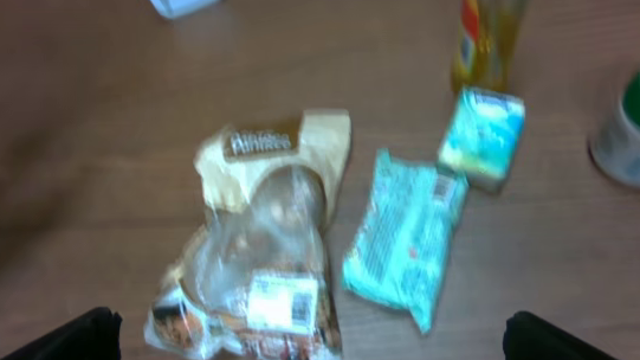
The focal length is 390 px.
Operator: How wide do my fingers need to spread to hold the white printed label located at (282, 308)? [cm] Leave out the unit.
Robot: 5.1
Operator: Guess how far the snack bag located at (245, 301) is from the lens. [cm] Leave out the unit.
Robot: 28.3
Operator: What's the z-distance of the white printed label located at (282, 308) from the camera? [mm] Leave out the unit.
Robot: 279
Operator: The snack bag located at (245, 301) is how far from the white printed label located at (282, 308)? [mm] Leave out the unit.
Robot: 28
